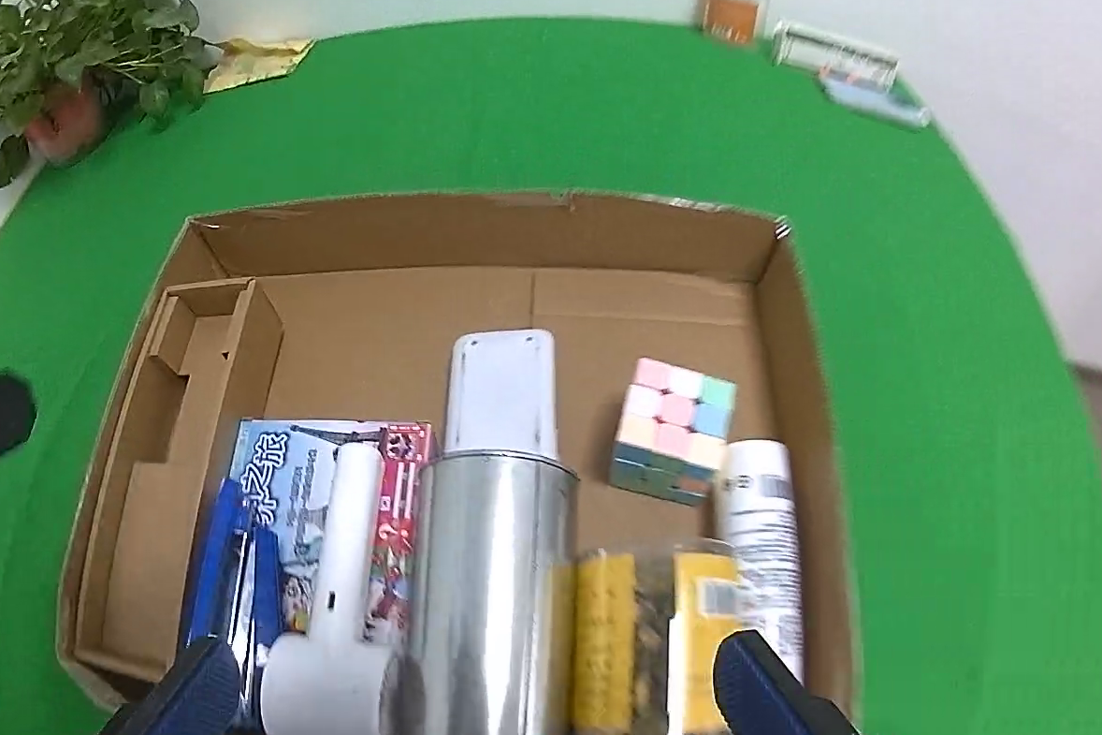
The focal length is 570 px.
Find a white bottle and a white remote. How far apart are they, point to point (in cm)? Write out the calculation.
White bottle: pixel (758, 512), depth ≈ 32.3 cm
White remote: pixel (500, 390), depth ≈ 39.6 cm
Difference across the image ≈ 17.8 cm
Depth difference = 39.6 - 32.3 = 7.3 cm
Distance = √(difference across the image² + depth difference²) = √(17.8² + 7.3²) = 19.2 cm
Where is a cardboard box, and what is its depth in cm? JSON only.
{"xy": [781, 258], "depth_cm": 37.9}
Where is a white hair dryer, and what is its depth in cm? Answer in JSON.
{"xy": [338, 616], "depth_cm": 30.8}
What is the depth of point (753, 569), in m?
0.312
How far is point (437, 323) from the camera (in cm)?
43.4
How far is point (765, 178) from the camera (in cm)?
47.3
